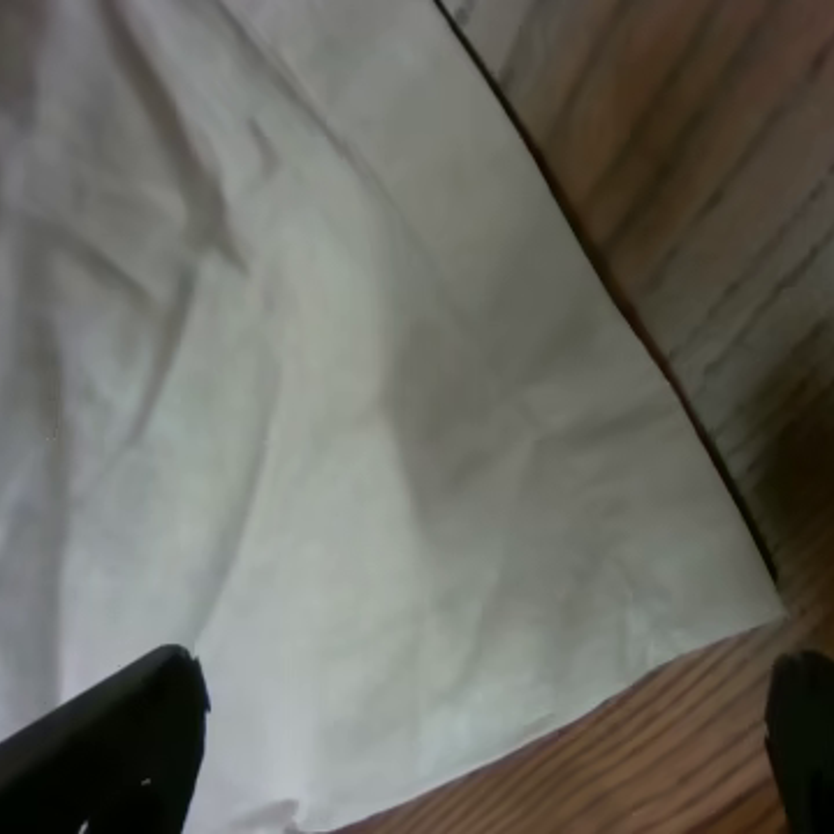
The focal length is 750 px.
fingertips to the cloth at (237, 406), forward component along the approach axis only? (in mm) Reply in plain English.
The gripper's remaining advance to be level with the cloth is 80 millimetres.
For this frame, decide whether the end effector is aligned with the cloth to within 41 millimetres. (Y/N)
N
